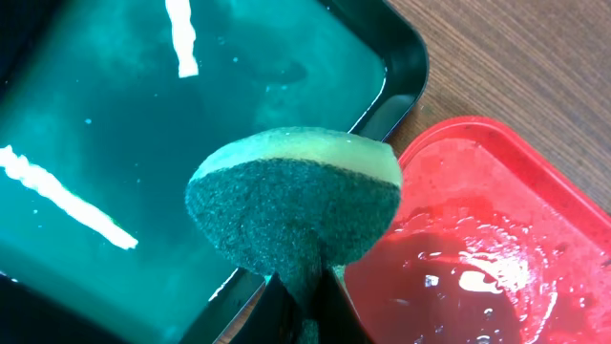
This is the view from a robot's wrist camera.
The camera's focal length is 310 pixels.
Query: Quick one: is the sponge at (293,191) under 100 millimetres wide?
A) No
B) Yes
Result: B
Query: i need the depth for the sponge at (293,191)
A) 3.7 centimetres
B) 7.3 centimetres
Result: B
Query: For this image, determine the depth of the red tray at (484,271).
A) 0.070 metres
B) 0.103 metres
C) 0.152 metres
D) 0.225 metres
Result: D
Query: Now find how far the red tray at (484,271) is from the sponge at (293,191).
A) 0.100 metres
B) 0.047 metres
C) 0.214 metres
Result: C
